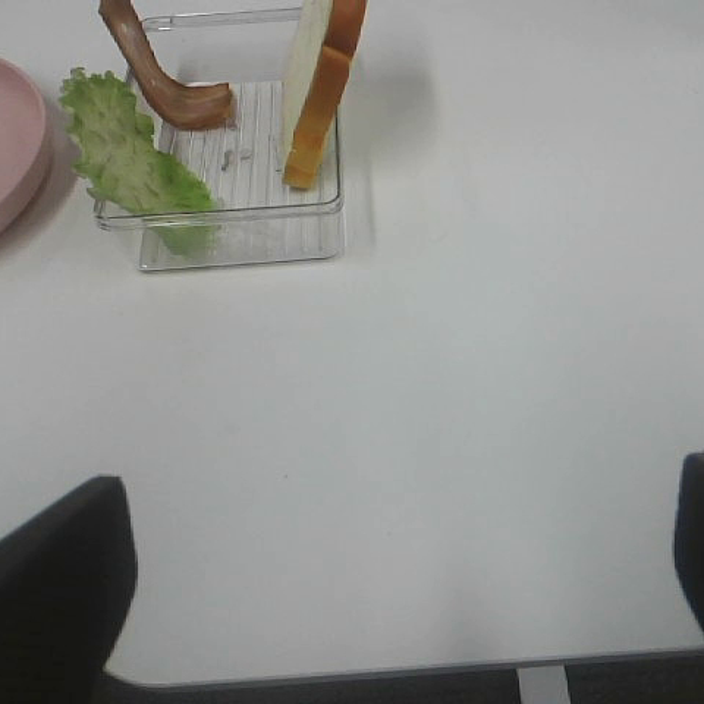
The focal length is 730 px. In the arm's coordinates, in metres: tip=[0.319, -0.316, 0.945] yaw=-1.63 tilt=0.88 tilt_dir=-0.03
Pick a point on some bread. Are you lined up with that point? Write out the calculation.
Bread: at (329, 22)
Going straight down, the gripper lands at: (395, 651)
Error right in the image ≈ -0.032 m
Error up in the image ≈ 0.285 m
Image right, in the arm's axes = (cos(yaw), sin(yaw)) = (cos(-1.63), sin(-1.63)) = (-0.059, -0.998)
Image up, in the arm's axes = (-sin(yaw), cos(yaw)) = (0.998, -0.059)
Move = error right · image right + error up · image up = -0.032 · (-0.059, -0.998) + 0.285 · (0.998, -0.059) = (0.286, 0.015) m
Target = tip + move = (0.319, -0.316) + (0.286, 0.015) = (0.605, -0.301) m
Distance to move = √(0.286² + 0.015²) = 0.286 m
Lined up (within 0.02 m)? 0.286 ≥ 0.02, so no
